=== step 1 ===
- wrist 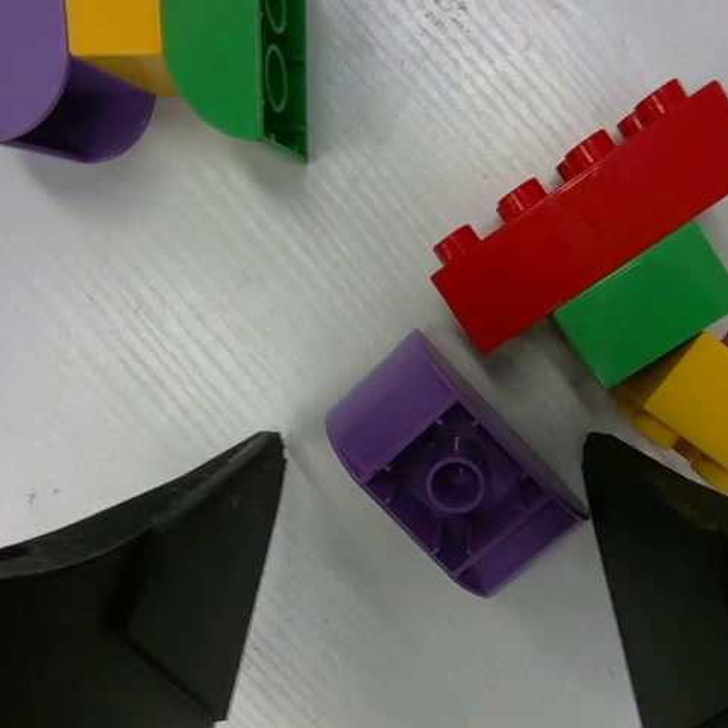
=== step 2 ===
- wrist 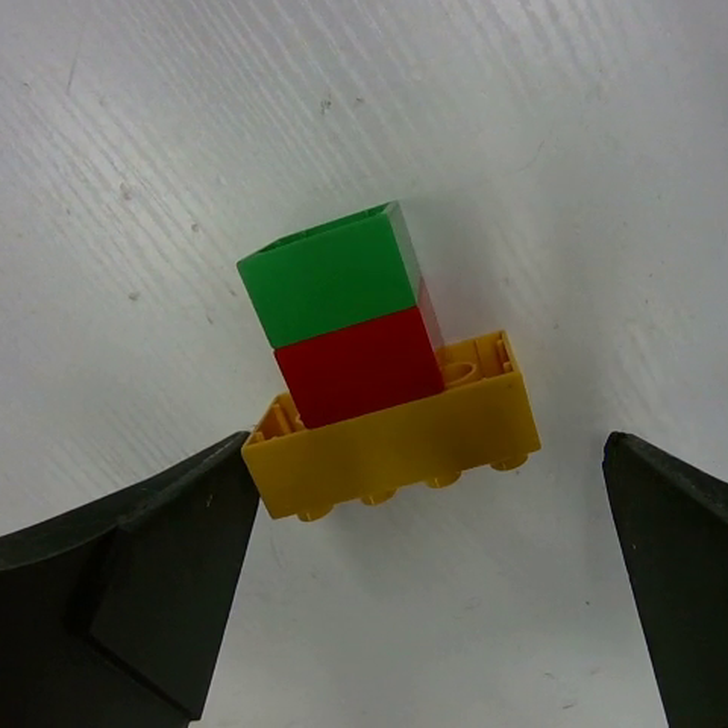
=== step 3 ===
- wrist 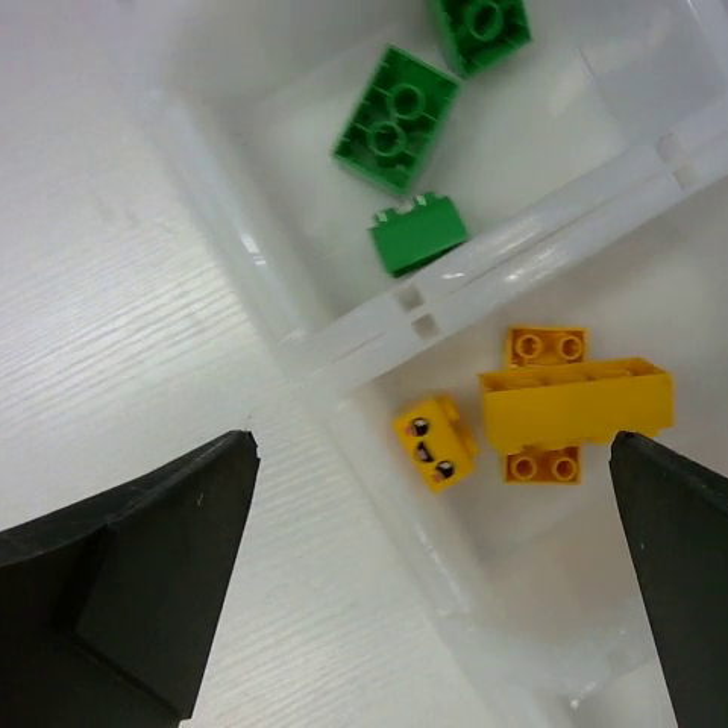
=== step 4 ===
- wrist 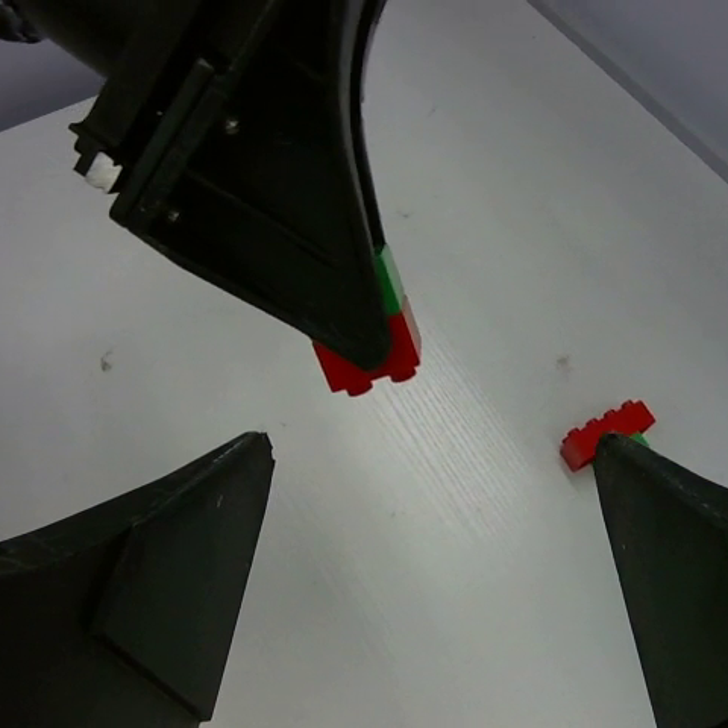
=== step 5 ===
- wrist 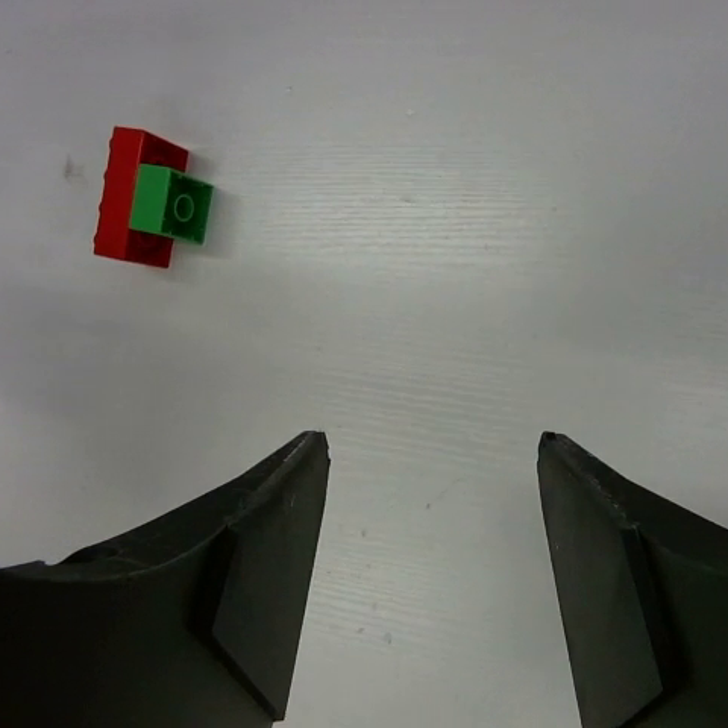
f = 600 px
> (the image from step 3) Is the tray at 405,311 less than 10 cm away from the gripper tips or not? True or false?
true
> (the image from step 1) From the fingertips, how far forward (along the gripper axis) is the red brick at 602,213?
1.2 cm
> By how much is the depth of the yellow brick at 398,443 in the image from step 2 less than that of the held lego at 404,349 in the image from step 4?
7.0 cm
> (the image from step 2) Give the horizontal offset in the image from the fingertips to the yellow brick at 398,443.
left by 0.6 cm
